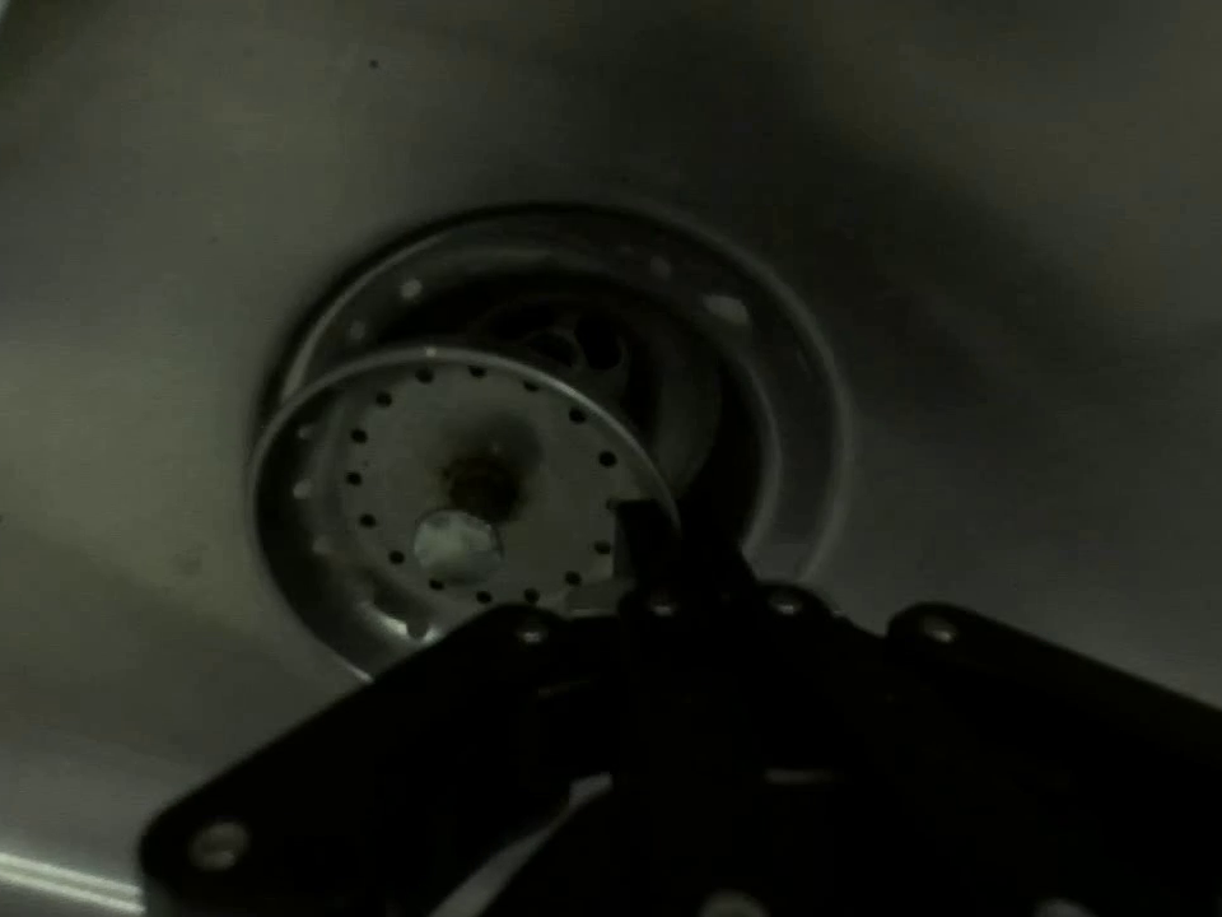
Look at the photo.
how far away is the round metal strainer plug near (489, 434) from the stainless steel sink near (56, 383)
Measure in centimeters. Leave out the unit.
8.8
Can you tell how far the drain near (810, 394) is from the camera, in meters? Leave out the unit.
0.179
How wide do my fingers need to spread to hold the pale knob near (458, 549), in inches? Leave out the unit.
0.7
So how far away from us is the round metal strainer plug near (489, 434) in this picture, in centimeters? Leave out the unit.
16.8
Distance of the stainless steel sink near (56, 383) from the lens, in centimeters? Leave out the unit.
18.5
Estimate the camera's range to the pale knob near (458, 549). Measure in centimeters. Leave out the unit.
17.6
